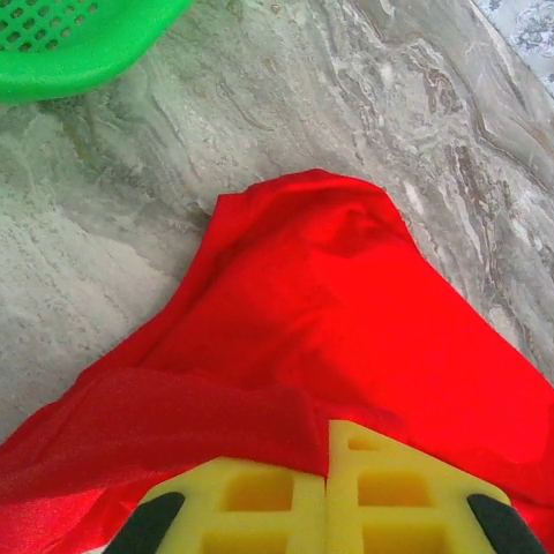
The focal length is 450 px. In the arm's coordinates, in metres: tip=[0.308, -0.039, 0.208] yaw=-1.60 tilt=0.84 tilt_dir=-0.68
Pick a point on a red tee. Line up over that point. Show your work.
Red tee: pixel (347, 323)
Spot straight below the gripper: (131, 394)
Gap right in the picture ≈ 0.140 m
Gap up in the picture ≈ 0.045 m
Picture right, in the arm's axes = (cos(yaw), sin(yaw)) = (cos(-1.60), sin(-1.60)) = (-0.029, -1.000)
Picture up, in the arm's axes = (-sin(yaw), cos(yaw)) = (1.000, -0.029)
Move = gap right × picture right + gap up × picture up = 0.140 × (-0.029, -1.000) + 0.045 × (1.000, -0.029) = (0.041, -0.141) m
Goal = tip + move = (0.308, -0.039) + (0.041, -0.141) = (0.349, -0.180) m
Length of the move = √(0.041² + (-0.141)²) = 0.147 m
Already lined up (within 0.02 m)? 0.147 ≥ 0.02, so no
